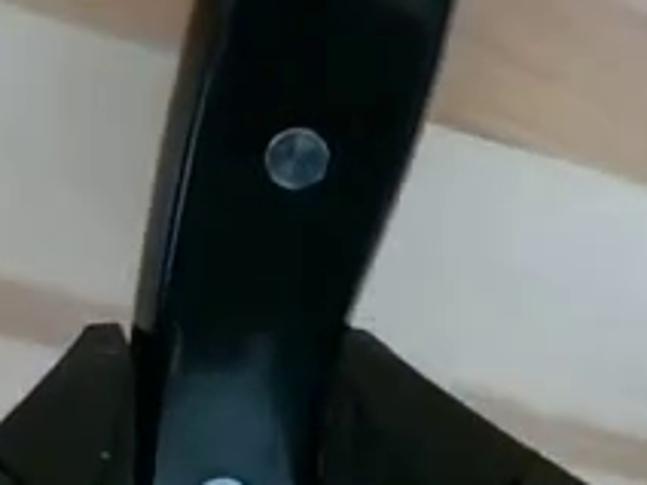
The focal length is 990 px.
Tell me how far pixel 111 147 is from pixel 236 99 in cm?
4.7

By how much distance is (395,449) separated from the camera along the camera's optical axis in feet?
0.258

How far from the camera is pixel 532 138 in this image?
136 millimetres

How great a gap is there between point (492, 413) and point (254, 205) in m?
0.078

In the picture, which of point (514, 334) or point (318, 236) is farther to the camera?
point (514, 334)

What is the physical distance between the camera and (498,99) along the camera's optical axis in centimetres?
13.3

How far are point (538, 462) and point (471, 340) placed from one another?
2.65 inches

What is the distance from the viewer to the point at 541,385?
15.1 cm

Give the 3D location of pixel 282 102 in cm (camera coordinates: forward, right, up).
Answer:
(8.2, -0.4, 1.2)

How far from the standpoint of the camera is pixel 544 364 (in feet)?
0.493

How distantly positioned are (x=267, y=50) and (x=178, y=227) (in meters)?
0.017

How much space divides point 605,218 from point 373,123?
67mm

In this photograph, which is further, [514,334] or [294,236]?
[514,334]

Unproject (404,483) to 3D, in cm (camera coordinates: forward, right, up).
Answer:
(7.6, 0.6, -1.8)

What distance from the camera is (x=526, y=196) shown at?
0.139 m

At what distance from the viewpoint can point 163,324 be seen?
3.44 inches

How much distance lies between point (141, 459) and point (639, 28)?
8.4 centimetres

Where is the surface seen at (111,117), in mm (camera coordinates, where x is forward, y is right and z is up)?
(121, -27, 16)

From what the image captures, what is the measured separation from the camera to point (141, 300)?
9.0 cm

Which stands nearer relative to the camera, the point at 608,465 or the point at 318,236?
the point at 318,236

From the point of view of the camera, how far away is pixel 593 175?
140mm
